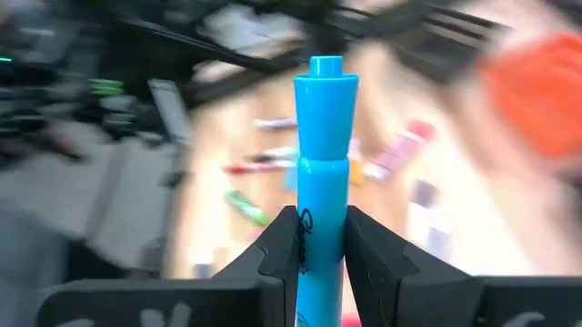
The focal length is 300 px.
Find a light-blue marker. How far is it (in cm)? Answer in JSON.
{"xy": [326, 87], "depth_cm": 7.9}
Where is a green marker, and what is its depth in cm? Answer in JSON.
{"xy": [237, 200], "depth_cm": 49.6}
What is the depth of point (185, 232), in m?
0.52
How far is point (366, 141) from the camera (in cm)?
48.1
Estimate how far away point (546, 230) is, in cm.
32.4
